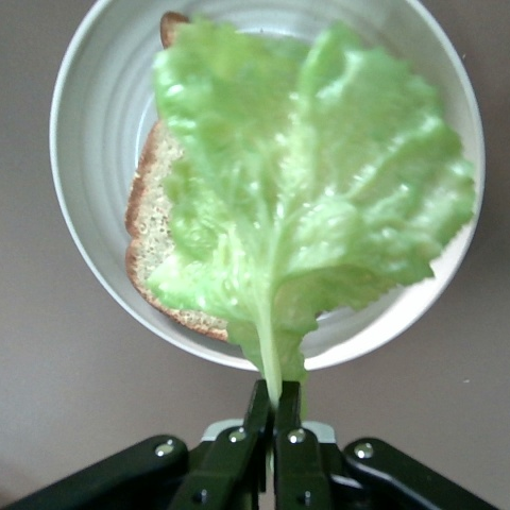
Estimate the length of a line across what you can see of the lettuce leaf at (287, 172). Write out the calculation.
Real size ≈ 11.6 cm
Edge pixels: (169, 306), (390, 57)
Size in pixels = √((390 − 169)² + (306 − 57)²) = 333 px
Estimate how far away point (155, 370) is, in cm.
27.1
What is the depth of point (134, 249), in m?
0.197
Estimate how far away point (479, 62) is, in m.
0.186
